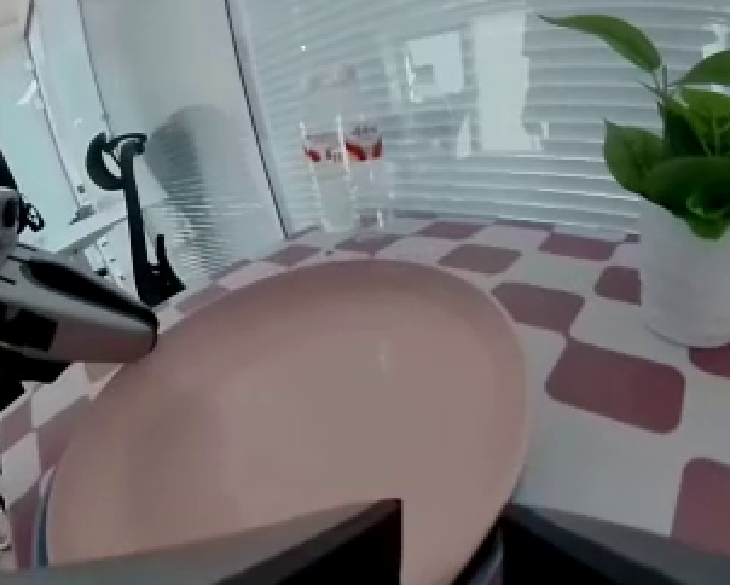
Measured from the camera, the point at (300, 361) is 21.3 cm away.
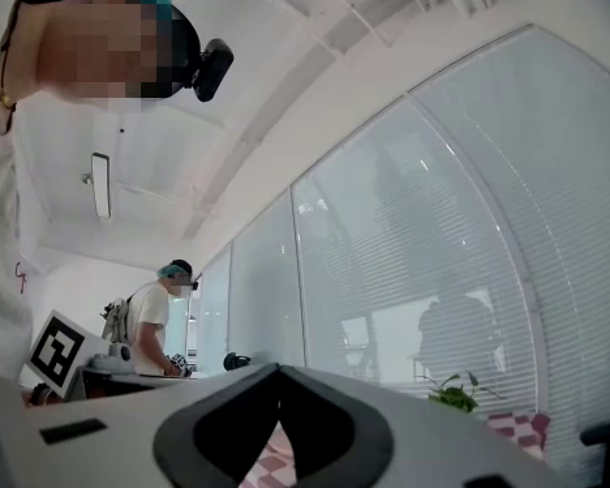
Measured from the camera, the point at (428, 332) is 67.8 cm away.
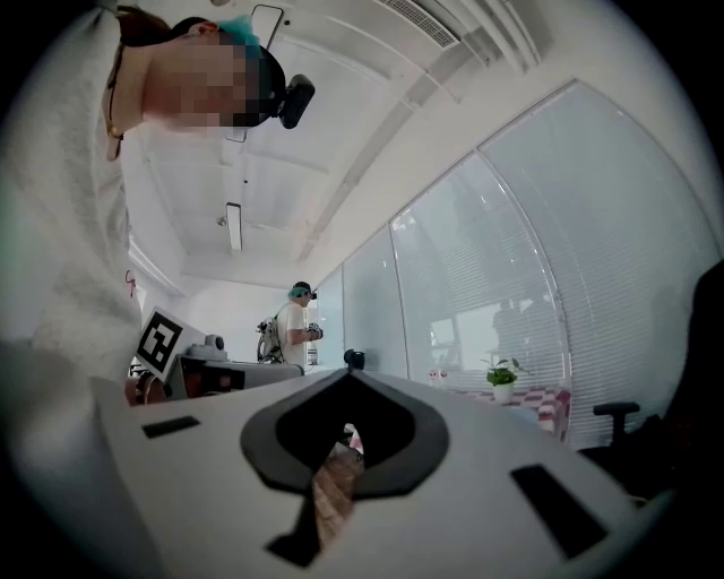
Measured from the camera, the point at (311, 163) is 201.5 cm away.
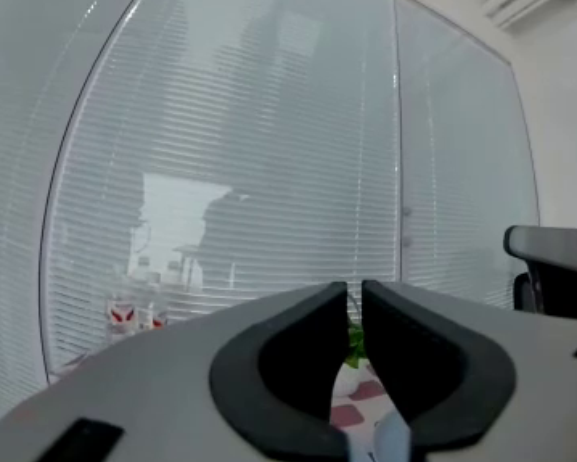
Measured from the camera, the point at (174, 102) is 63.3 cm away.
